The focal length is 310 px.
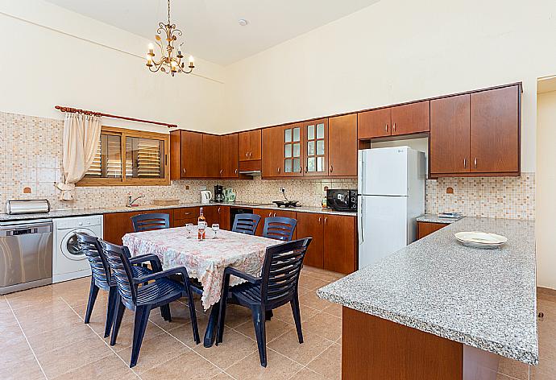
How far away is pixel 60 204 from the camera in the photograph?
4512 mm

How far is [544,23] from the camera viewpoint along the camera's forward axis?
325 centimetres

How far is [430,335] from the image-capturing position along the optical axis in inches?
41.8

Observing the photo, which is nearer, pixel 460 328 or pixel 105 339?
pixel 460 328

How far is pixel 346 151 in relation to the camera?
14.4 ft

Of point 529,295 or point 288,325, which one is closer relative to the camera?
point 529,295

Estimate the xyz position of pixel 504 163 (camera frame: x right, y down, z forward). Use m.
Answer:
(2.29, -0.27, 3.15)

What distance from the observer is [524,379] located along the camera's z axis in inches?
82.2

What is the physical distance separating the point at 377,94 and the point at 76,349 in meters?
4.46

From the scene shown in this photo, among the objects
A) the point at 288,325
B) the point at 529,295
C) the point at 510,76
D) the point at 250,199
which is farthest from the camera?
the point at 250,199

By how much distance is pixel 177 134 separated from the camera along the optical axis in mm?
5723

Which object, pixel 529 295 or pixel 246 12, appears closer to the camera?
pixel 529 295

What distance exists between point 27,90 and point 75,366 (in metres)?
3.88

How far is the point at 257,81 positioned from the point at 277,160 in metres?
1.92

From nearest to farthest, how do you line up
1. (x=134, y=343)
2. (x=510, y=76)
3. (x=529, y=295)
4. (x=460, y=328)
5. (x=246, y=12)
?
1. (x=460, y=328)
2. (x=529, y=295)
3. (x=134, y=343)
4. (x=510, y=76)
5. (x=246, y=12)

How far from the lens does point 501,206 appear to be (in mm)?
3496

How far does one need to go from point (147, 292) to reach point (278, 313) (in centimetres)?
128

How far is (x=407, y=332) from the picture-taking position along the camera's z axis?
1.10 metres

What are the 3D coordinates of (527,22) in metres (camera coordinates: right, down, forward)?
(2.66, -1.79, 3.33)

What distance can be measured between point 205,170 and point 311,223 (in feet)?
8.40

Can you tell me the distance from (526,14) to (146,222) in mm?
5042

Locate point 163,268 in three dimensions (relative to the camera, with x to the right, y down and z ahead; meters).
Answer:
(-1.00, 0.69, 2.73)

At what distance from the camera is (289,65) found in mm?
5602
